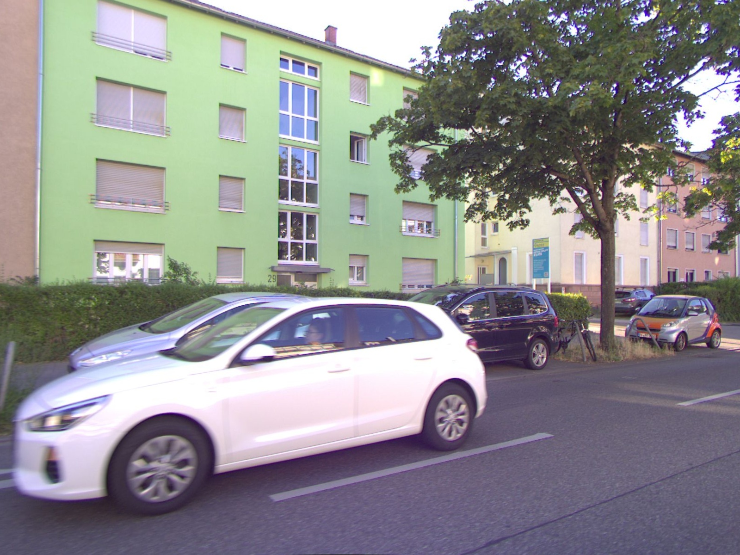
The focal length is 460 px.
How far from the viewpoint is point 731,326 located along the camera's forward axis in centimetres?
2091

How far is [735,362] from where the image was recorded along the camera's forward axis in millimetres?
10745

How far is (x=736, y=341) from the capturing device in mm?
15616

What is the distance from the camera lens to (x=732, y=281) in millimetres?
25967

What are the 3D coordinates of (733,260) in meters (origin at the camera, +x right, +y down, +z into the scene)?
(33.79, -1.50, 44.53)

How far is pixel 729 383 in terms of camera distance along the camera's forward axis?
8164 millimetres

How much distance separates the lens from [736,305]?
26.3 m

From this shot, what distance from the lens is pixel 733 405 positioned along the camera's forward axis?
21.1 feet

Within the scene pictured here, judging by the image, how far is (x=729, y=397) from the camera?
22.7 feet

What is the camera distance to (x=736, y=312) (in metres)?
26.5
